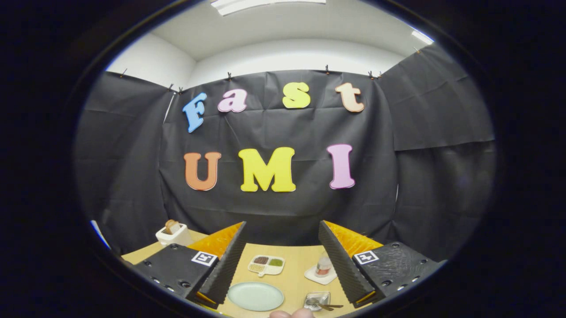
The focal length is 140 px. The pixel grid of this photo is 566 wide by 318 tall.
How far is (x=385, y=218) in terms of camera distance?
780 mm

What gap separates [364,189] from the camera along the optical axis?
2.819 ft

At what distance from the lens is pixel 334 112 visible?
91.4 cm

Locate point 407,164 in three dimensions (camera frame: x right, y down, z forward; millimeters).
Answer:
(843, 24, 722)

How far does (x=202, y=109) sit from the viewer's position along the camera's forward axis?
0.87 m

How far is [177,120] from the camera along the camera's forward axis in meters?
0.86

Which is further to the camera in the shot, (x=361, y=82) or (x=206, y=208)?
(x=361, y=82)

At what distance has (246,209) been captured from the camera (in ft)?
2.73

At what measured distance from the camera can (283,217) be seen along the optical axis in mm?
827

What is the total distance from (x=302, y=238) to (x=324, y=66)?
1.59 meters

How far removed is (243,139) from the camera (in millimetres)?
878

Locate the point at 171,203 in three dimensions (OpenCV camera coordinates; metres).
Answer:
(-0.913, 0.380, 0.796)

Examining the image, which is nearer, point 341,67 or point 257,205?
point 257,205

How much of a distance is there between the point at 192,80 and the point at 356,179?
6.158 ft

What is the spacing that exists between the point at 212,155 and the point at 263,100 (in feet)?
1.83

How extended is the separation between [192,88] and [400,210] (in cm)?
204.5

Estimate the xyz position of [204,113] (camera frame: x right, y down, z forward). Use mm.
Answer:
(-614, -415, 879)

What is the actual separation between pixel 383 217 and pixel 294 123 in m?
1.01

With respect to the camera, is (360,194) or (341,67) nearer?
(360,194)

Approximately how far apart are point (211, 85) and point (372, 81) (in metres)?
1.42

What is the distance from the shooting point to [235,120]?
34.79 inches
